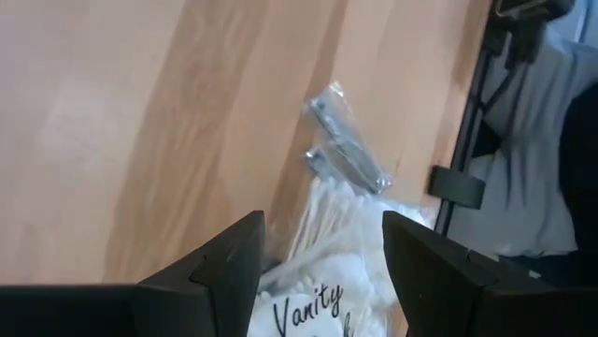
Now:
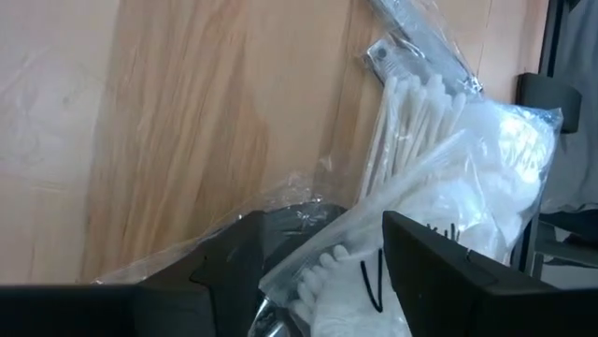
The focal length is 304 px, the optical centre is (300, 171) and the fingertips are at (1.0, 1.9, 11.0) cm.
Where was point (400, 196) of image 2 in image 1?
[315, 259]
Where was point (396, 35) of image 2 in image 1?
[330, 142]
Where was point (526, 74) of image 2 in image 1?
[437, 168]
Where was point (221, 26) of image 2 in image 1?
[206, 136]
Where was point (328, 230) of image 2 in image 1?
[265, 277]
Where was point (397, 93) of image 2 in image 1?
[319, 190]
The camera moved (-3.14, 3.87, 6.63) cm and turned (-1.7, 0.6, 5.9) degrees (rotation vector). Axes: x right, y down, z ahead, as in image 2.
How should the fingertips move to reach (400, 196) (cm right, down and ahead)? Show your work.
Match in image 1: (315, 259)
Lens distortion: small
Corrected for the turn = (315, 259) rotated by (1.7, -0.6, -5.9) degrees = (320, 247)
Parallax in x = 320 - 400 = -80 px
Pixels from centre = 320 - 300 = 20 px
Depth = (focal length · move right - pixels from centre · move ahead) / parallax = (304 · (-3.14) - 20 · 6.63) / (-80) = (-954.56 - 132.6) / (-80) = -1087.16 / (-80) = 13.6 cm
Right of the camera = (x - centre x) · depth / focal length = (400 - 300) · 13.6 / 304 = 4.5 cm
Down from the camera = (y - centre y) · depth / focal length = (196 - 171) · 13.6 / 304 = 1.1 cm
From the fingertips = (right, down, depth) - fingertips = (4.5, 1.1, 13.6) - (1.0, 1.9, 11.0) = (3.5, -0.8, 2.6) cm
Between the fingers? no
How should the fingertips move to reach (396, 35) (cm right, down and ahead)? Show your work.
Match in image 1: (330, 142)
Lens distortion: small
Corrected for the turn = (330, 142) rotated by (1.7, -0.6, -5.9) degrees = (323, 130)
Parallax in y = 130 - 35 = 95 px
Pixels from centre = 130 - 171 = -41 px
Depth = (focal length · move down - pixels from centre · move ahead) / parallax = (304 · 3.87 - (-41) · 6.63) / 95 = (1176.48 - (-271.83)) / 95 = 1448.31 / 95 = 15.2 cm
Right of the camera = (x - centre x) · depth / focal length = (396 - 300) · 15.2 / 304 = 4.8 cm
Down from the camera = (y - centre y) · depth / focal length = (35 - 171) · 15.2 / 304 = -6.8 cm
From the fingertips = (right, down, depth) - fingertips = (4.8, -6.8, 15.2) - (1.0, 1.9, 11.0) = (3.8, -8.7, 4.2) cm
Between the fingers? no
